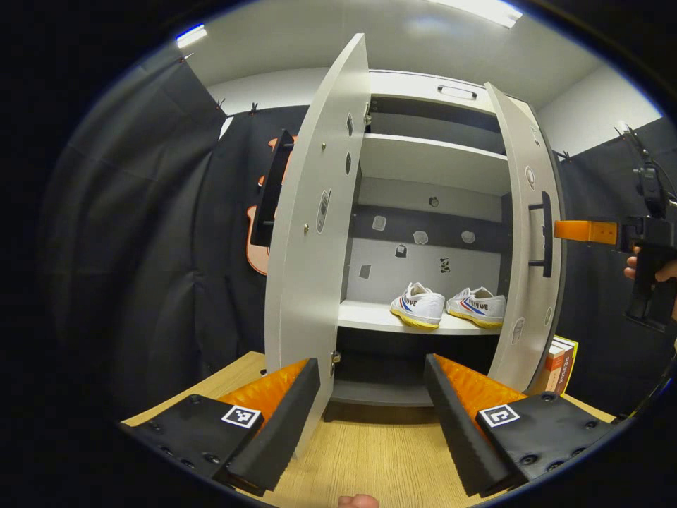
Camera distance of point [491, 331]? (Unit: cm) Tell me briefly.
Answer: Measured from the camera, point [491, 331] is 36 centimeters away.
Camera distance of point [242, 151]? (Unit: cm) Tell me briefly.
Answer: Measured from the camera, point [242, 151] is 95 centimeters away.
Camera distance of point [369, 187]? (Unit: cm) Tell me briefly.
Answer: Measured from the camera, point [369, 187] is 68 centimeters away.
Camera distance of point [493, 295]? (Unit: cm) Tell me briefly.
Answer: Measured from the camera, point [493, 295] is 58 centimeters away.
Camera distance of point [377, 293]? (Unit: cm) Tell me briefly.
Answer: Measured from the camera, point [377, 293] is 66 centimeters away.
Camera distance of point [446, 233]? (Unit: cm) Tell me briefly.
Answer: Measured from the camera, point [446, 233] is 63 centimeters away.
